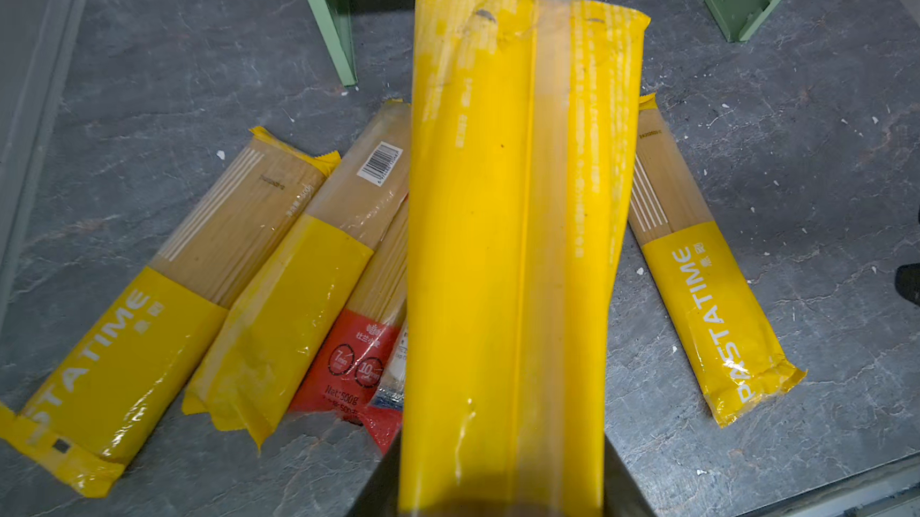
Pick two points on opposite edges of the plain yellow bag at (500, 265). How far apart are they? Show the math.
Real span ≈ 4.1 cm
Opposite edges: (408, 262), (616, 270)
Span in pixels = √((616 − 408)² + (270 − 262)²) = 208 px
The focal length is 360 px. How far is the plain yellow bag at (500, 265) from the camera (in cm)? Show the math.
Depth = focal length × real span / span in pixels = 360 × 4.1 / 208 = 7.1 cm
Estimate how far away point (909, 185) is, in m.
0.432
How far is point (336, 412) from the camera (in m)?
0.266
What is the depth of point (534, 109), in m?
0.075
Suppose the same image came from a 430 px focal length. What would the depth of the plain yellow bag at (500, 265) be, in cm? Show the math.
Depth = focal length × real span / span in pixels = 430 × 4.1 / 208 = 8.5 cm
